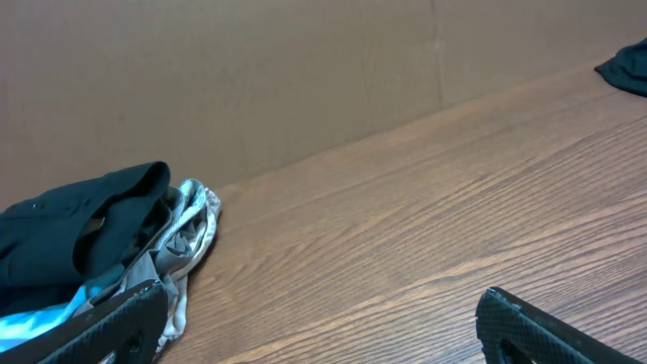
How far does the surface at (x=513, y=242) lie from the point of view of this shot?
(A) 22.3 cm
(B) 32.0 cm

(B)

How far does the surface at (x=448, y=77) lie from the point of view of this shot?
(A) 24.9 cm
(B) 100.6 cm
(C) 63.2 cm
(D) 39.7 cm

(C)

How far does the surface at (x=590, y=14) lie from the point of view of this shot?
(A) 33.7 cm
(B) 125.7 cm
(C) 65.1 cm
(D) 17.4 cm

(C)

How far does the surface at (x=371, y=265) lie from the point of view of this shot?
(A) 8.3 cm
(B) 34.4 cm
(C) 16.9 cm

(B)

How far does the surface at (x=360, y=178) lie from the point of view of this shot?
(A) 50.8 cm
(B) 107.2 cm
(C) 24.0 cm

(A)

How far does the surface at (x=213, y=142) lie from the point of view of this shot?
(A) 57.1 cm
(B) 89.0 cm

(A)

distance from camera to the surface at (x=188, y=90)?
(A) 85.9 cm
(B) 52.0 cm

(B)

